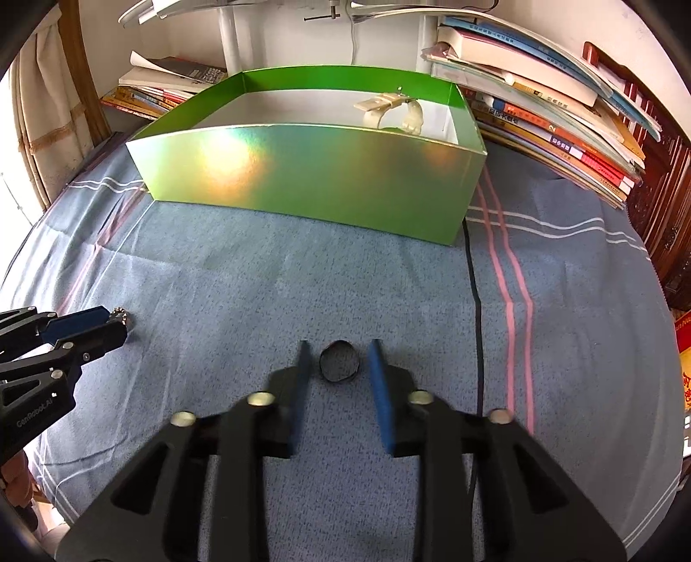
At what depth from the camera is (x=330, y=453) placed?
0.333 ft

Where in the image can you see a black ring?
(339, 361)

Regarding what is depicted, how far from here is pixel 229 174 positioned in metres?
0.163

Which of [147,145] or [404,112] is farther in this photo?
[404,112]

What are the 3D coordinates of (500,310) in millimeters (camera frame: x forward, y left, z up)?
(137, -94, -18)

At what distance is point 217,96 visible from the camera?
9.36 inches

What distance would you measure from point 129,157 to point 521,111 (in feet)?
1.758

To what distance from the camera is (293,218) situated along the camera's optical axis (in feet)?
0.610

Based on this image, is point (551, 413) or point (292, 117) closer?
point (551, 413)

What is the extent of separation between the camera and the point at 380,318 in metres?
0.140

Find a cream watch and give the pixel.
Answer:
[395,110]

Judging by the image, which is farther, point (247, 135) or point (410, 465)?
point (247, 135)

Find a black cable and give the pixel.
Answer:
(478, 308)

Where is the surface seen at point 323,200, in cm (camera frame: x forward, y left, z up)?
(16.6, 1.2, 5.1)

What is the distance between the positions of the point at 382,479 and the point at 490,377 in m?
0.074

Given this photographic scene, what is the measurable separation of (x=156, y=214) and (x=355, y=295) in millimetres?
200

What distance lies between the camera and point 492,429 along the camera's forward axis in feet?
0.175

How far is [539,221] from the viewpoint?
18.2cm

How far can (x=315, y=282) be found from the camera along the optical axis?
0.506ft

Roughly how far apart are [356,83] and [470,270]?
0.253 m

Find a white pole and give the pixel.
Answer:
[233,39]
